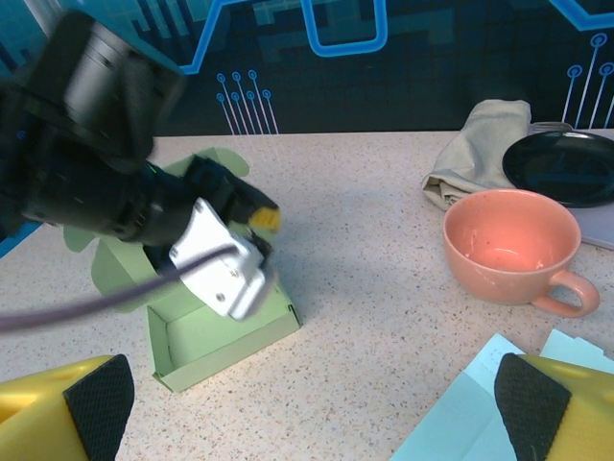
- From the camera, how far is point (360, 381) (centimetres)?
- 35.4 cm.
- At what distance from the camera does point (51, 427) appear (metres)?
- 0.066 m.
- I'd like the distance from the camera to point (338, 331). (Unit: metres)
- 0.399 m.
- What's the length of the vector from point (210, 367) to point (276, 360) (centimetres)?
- 6.8 cm.
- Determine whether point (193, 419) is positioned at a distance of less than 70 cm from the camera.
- Yep.
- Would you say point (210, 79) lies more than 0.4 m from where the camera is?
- Yep.
